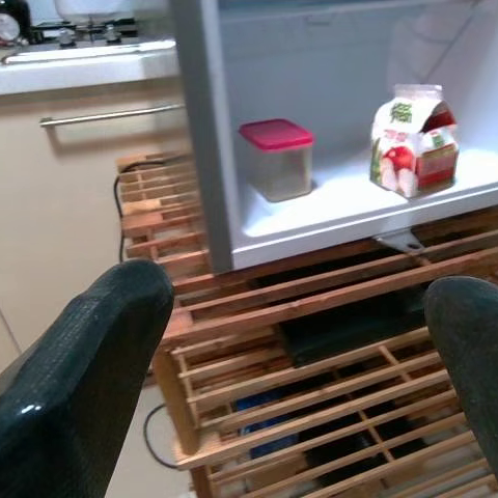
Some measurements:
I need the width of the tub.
About 74 mm
